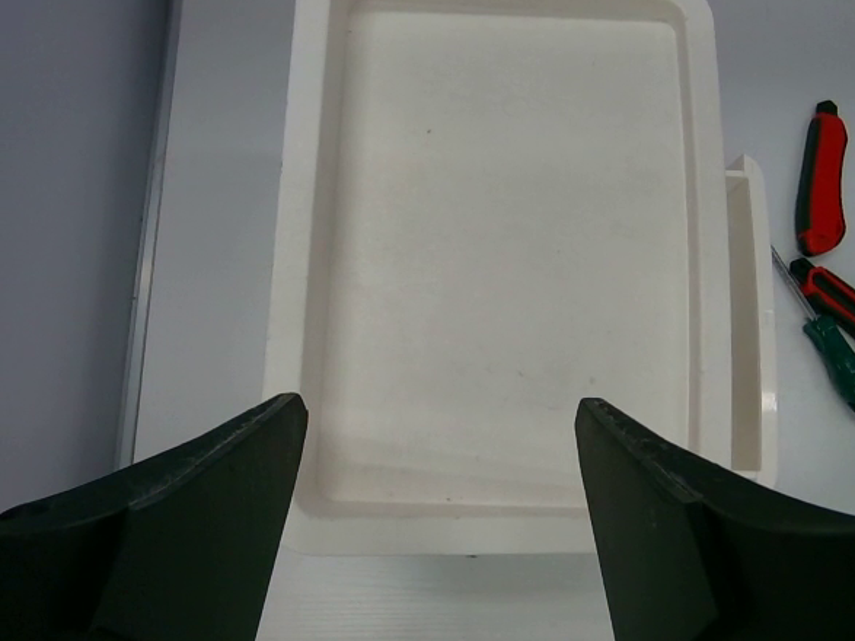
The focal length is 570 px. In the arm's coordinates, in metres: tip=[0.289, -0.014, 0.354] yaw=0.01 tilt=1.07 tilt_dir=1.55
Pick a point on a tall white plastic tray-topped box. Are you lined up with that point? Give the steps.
Tall white plastic tray-topped box: pixel (503, 227)
Going straight down, the gripper lands at: (433, 423)
Gap right in the image ≈ 0.031 m
Gap up in the image ≈ 0.089 m
Image right, in the arm's axes = (cos(yaw), sin(yaw)) = (cos(0.01), sin(0.01)) = (1.000, 0.010)
Image up, in the arm's axes = (-sin(yaw), cos(yaw)) = (-0.010, 1.000)
Move = gap right × image right + gap up × image up = 0.031 × (1.000, 0.010) + 0.089 × (-0.010, 1.000) = (0.030, 0.089) m
New position = tip + move = (0.289, -0.014) + (0.030, 0.089) = (0.319, 0.075) m
Distance to move = √(0.030² + 0.089²) = 0.094 m
Lined up (within 0.02 m)? 0.094 ≥ 0.02, so no
